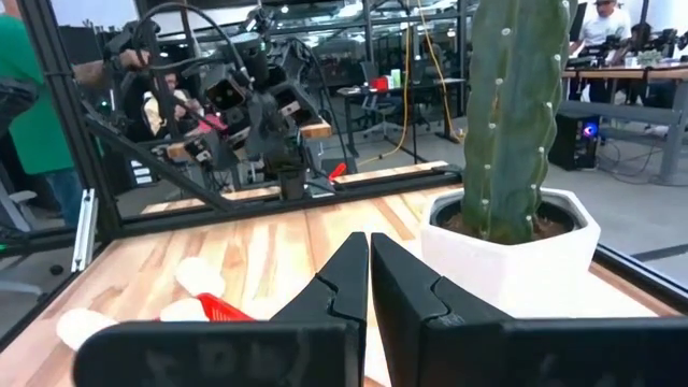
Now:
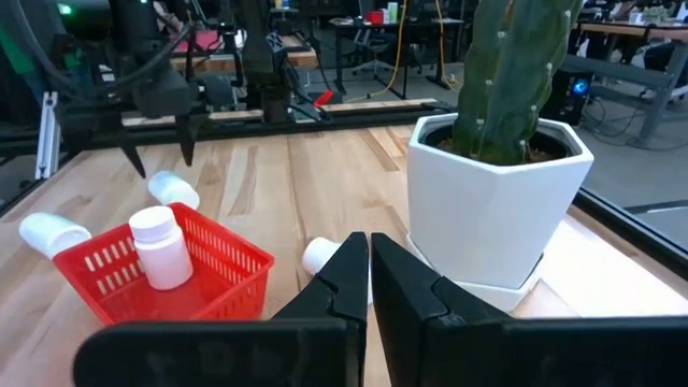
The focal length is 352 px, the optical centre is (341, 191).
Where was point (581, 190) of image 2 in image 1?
[601, 248]
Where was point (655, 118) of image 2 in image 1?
[673, 155]
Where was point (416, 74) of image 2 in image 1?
[425, 131]
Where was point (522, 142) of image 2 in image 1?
[529, 217]
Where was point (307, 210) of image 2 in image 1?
hidden
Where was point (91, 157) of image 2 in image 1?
[122, 246]
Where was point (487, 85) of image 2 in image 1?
[486, 169]
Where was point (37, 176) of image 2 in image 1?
[72, 269]
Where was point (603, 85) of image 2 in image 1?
[613, 126]
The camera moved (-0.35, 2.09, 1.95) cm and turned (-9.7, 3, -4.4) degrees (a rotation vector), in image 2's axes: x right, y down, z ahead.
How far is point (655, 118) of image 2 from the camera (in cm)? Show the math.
In image 1: (673, 155)
Lens distortion: small
Corrected for the turn = (673, 155) rotated by (9.7, -3, 4.4) degrees = (651, 121)
Disparity in x = 651 - 655 = -4 px, too small to triangulate
Depth ≈ 267.1 cm
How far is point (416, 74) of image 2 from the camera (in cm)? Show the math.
In image 1: (425, 131)
Lens distortion: small
Corrected for the turn = (425, 131) rotated by (9.7, -3, 4.4) degrees = (416, 75)
Disparity in y = 75 - 74 = 1 px, too small to triangulate
Depth ≈ 457.4 cm
